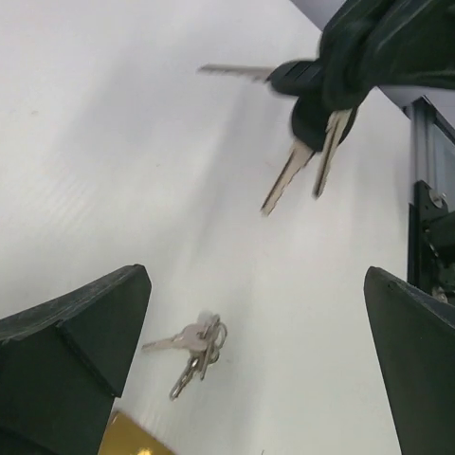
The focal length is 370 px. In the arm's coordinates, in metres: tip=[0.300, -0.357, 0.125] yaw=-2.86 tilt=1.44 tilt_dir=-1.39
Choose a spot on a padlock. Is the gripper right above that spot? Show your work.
Padlock: at (136, 437)
Spot straight below the gripper: (152, 330)
Gap right in the image ≈ -0.005 m
Gap up in the image ≈ -0.059 m
Image right, in the arm's axes = (cos(yaw), sin(yaw)) = (cos(-2.86), sin(-2.86)) = (-0.961, -0.278)
Image up, in the arm's axes = (-sin(yaw), cos(yaw)) = (0.278, -0.961)
Move = gap right × image right + gap up × image up = -0.005 × (-0.961, -0.278) + (-0.059) × (0.278, -0.961) = (-0.012, 0.058) m
New position = tip + move = (0.300, -0.357) + (-0.012, 0.058) = (0.288, -0.299) m
Length of the move = √((-0.012)² + 0.058²) = 0.059 m
Lined up (within 0.02 m)? 0.059 ≥ 0.02, so no
